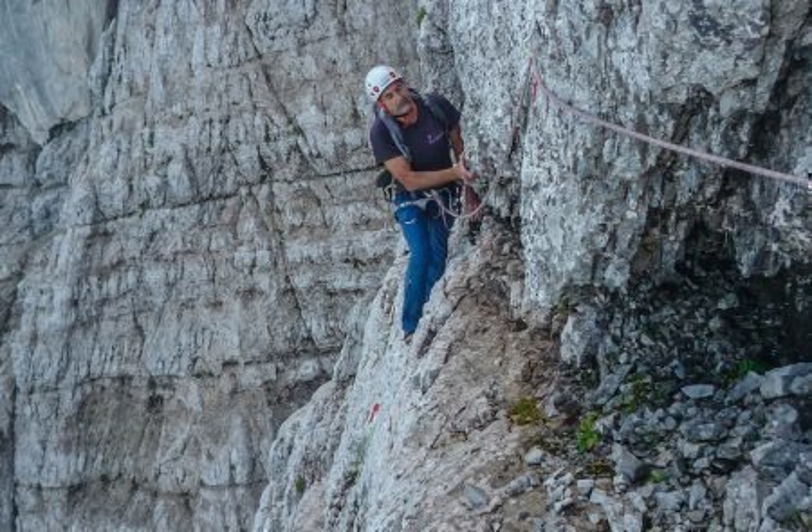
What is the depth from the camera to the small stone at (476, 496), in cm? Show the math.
Opposite edges: (463, 497), (490, 497)
Physical size across the view ≈ 18.2 cm
Apparent size = 490 − 463 = 27 px
Focal length ≈ 910 px
Distance = focal length × physical size / apparent size = 910 × 18.2 / 27 = 613.4 cm
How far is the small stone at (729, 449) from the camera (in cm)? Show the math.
Opposite edges: (716, 451), (741, 451)
Physical size across the view ≈ 15.5 cm
Apparent size = 741 − 716 = 25 px
Distance = focal length × physical size / apparent size = 910 × 15.5 / 25 = 564.2 cm
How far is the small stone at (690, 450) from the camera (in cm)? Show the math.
Opposite edges: (677, 445), (701, 452)
Physical size across the view ≈ 15.2 cm
Apparent size = √((701 − 677)² + (452 − 445)²) = 25 px
Distance = focal length × physical size / apparent size = 910 × 15.2 / 25 = 553.3 cm
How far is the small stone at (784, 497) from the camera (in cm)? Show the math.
Opposite edges: (798, 476), (766, 515)
Physical size across the view ≈ 27.6 cm
Apparent size = √((798 − 766)² + (515 − 476)²) = 50 px
Distance = focal length × physical size / apparent size = 910 × 27.6 / 50 = 502.3 cm
